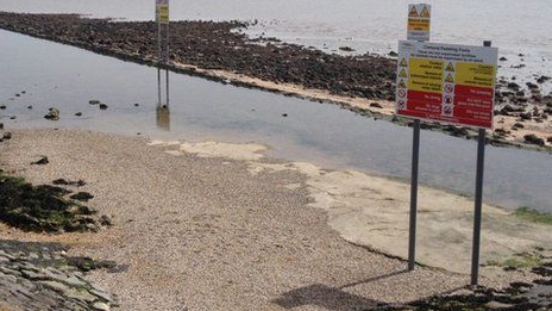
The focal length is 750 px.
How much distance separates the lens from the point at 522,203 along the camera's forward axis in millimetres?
19636

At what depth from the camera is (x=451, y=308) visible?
40.5ft

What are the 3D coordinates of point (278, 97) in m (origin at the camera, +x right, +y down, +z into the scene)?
(0.14, -2.76, 35.47)

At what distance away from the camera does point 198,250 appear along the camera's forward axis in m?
14.8

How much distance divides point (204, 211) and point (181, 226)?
48.8 inches

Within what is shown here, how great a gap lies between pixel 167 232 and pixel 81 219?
80.1 inches

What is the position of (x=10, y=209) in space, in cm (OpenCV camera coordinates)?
(-592, 119, 1644)

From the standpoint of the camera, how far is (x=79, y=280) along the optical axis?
12543 millimetres

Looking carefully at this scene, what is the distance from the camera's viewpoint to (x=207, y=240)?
1540 cm

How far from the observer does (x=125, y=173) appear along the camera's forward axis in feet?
67.4

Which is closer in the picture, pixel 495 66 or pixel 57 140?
pixel 495 66

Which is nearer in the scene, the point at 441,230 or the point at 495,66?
the point at 495,66

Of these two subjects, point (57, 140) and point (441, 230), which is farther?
point (57, 140)

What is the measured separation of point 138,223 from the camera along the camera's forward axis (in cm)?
1632

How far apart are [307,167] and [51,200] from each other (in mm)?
7890

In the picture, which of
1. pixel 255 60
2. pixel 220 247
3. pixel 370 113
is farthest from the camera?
pixel 255 60

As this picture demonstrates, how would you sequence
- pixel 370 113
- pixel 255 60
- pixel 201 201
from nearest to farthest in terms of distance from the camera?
1. pixel 201 201
2. pixel 370 113
3. pixel 255 60

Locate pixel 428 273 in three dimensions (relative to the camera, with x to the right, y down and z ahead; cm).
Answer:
(286, 221, 1425)

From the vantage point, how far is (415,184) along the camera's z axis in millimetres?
14542

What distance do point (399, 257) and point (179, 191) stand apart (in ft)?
20.9

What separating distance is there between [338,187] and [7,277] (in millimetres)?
10181

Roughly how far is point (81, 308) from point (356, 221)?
7636 millimetres

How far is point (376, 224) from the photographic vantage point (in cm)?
1701
